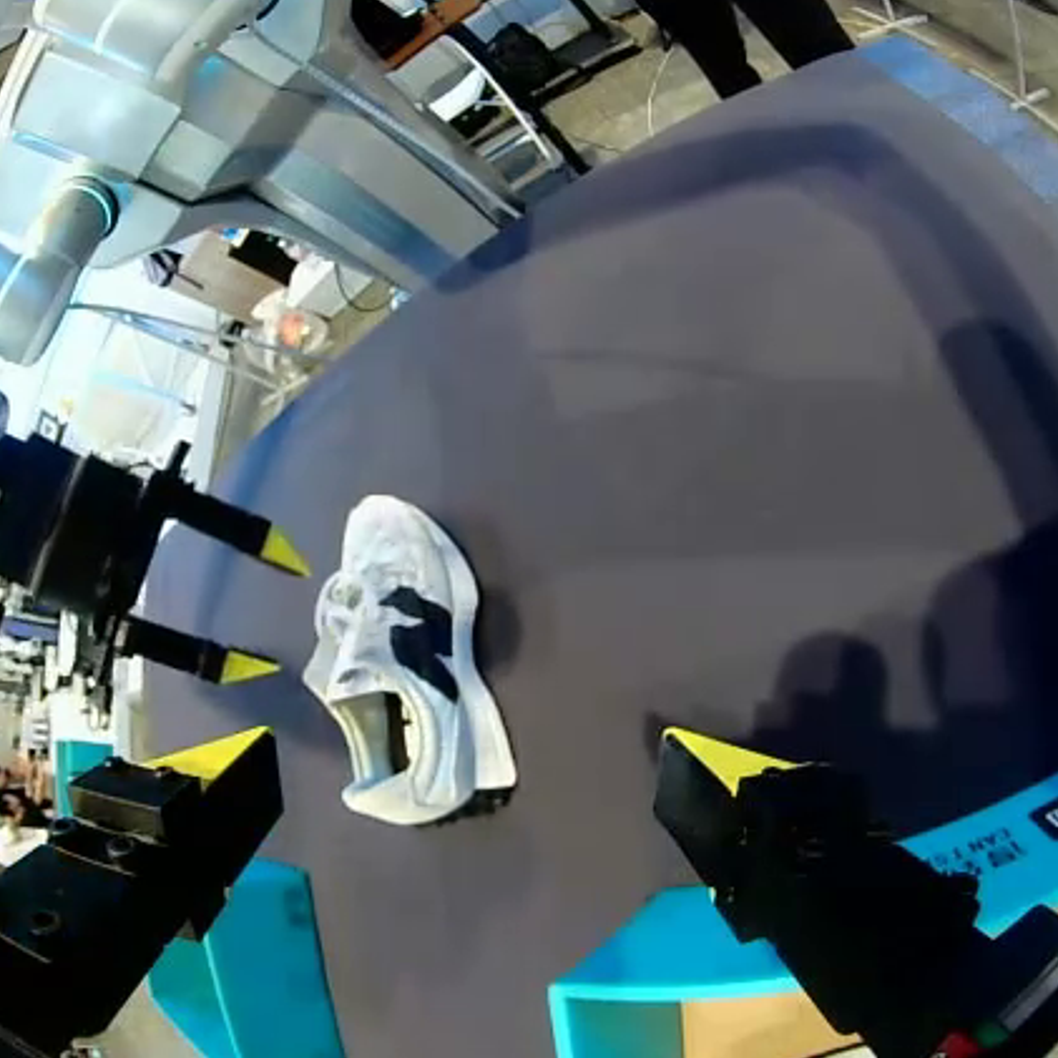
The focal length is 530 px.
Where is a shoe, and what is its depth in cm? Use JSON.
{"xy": [393, 674], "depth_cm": 35.5}
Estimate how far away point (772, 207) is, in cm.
32.6
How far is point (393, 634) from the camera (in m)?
0.380
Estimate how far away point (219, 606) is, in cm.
76.6
